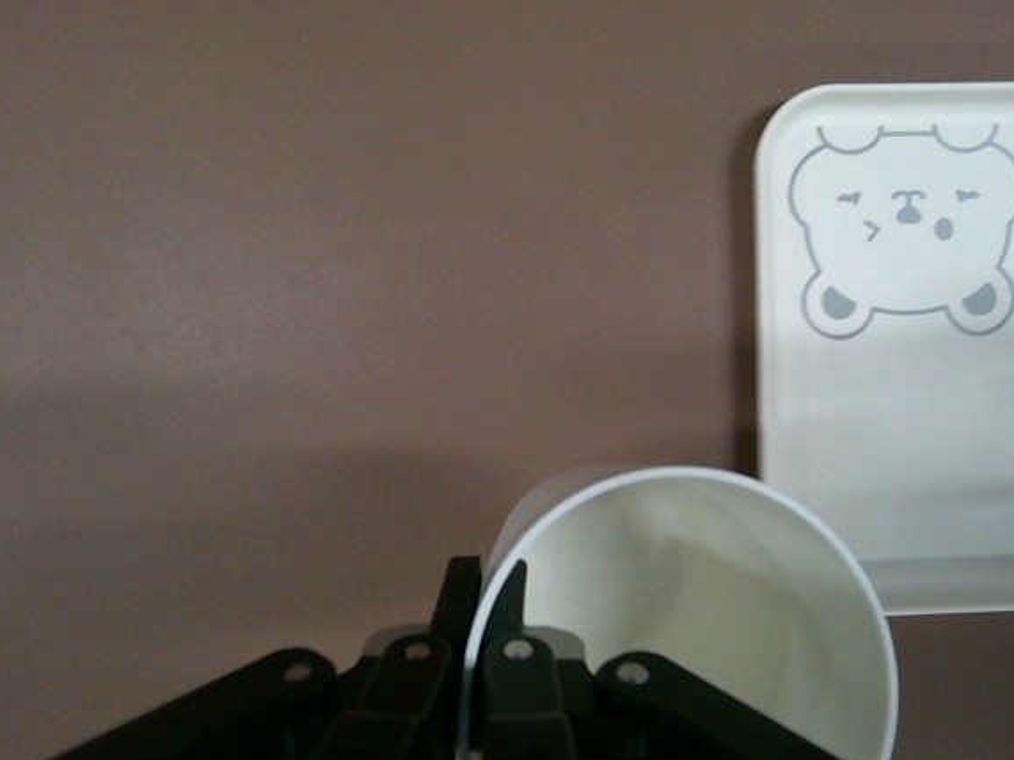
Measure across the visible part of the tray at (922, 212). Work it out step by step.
True size ~ 22.1 cm
Edges: (923, 84), (923, 611)
Size in pixels = 611 - 84 = 527 px
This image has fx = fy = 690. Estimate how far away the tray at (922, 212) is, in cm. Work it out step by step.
Depth = focal length * true size / size in pixels = 690 * 22.1 / 527 = 28.9 cm
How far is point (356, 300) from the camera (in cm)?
29.0
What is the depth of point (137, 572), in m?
0.29
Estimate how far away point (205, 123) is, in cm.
28.6
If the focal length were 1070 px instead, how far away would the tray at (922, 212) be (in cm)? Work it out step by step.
Depth = focal length * true size / size in pixels = 1070 * 22.1 / 527 = 44.9 cm
